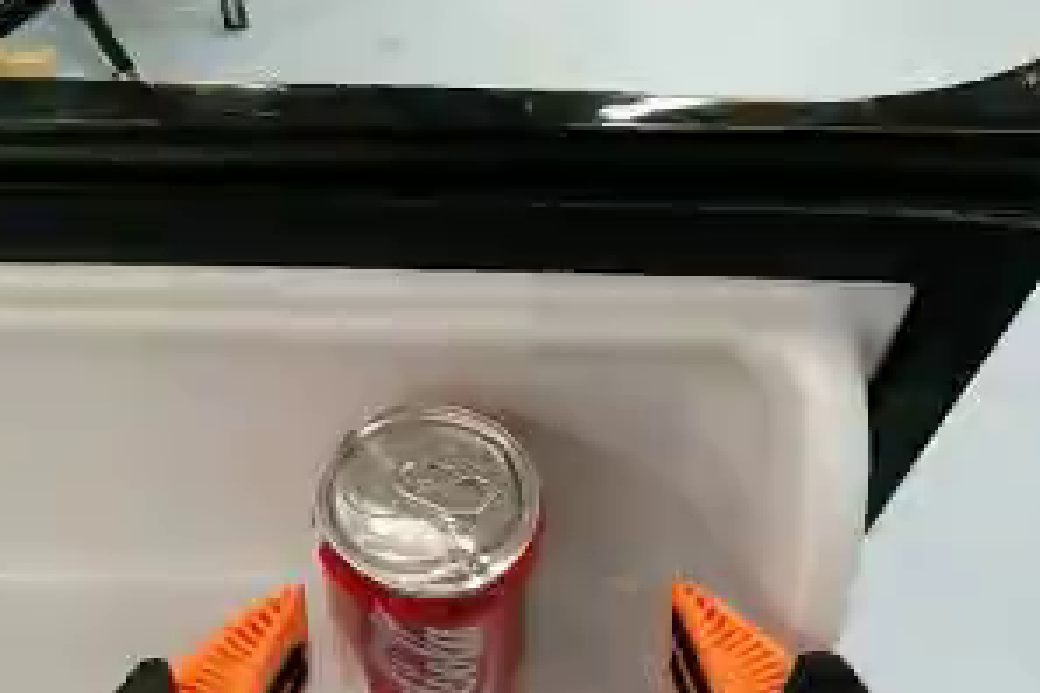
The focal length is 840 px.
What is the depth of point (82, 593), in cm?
28.4
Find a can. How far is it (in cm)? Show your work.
Position in the image: (428, 498)
Edges: (327, 570), (530, 570)
Size in the image = 530 - 327 = 203 px
Physical size ≈ 4.6 cm
Distance = focal length × physical size / size in the image = 840 × 4.6 / 203 = 19.0 cm
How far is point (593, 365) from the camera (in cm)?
20.1
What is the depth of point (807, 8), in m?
2.01
